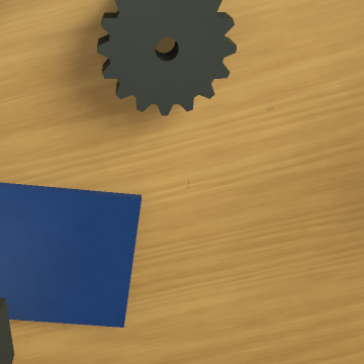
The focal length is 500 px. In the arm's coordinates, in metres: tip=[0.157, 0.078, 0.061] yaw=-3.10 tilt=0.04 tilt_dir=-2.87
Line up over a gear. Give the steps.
Gear: at (173, 66)
Going straight down, the gripper lands at: (160, 104)
Error right in the image ~ 0.004 m
Error up in the image ~ 0.021 m
Image right, in the arm's axes = (cos(yaw), sin(yaw)) = (cos(-3.10), sin(-3.10)) = (-0.999, -0.042)
Image up, in the arm's axes = (-sin(yaw), cos(yaw)) = (0.042, -0.999)
Move = error right * image right + error up * image up = 0.004 * (-0.999, -0.042) + 0.021 * (0.042, -0.999) = (-0.003, -0.021) m
Goal = tip + move = (0.157, 0.078) + (-0.003, -0.021) = (0.154, 0.057) m
Distance to move = sqrt((-0.003)**2 + (-0.021)**2) = 0.021 m
Lined up already (within 0.02 m)? 0.021 >= 0.02, so no
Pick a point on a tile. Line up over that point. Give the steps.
Tile: at (53, 251)
Going straight down, the gripper lands at: (160, 104)
Error right in the image ~ -0.053 m
Error up in the image ~ -0.076 m
Image right, in the arm's axes = (cos(yaw), sin(yaw)) = (cos(-3.10), sin(-3.10)) = (-0.999, -0.042)
Image up, in the arm's axes = (-sin(yaw), cos(yaw)) = (0.042, -0.999)
Move = error right * image right + error up * image up = -0.053 * (-0.999, -0.042) + (-0.076) * (0.042, -0.999) = (0.050, 0.078) m
Goal = tip + move = (0.157, 0.078) + (0.050, 0.078) = (0.207, 0.156) m
Distance to move = sqrt(0.050**2 + 0.078**2) = 0.093 m
Lined up already (within 0.02 m)? 0.093 >= 0.02, so no
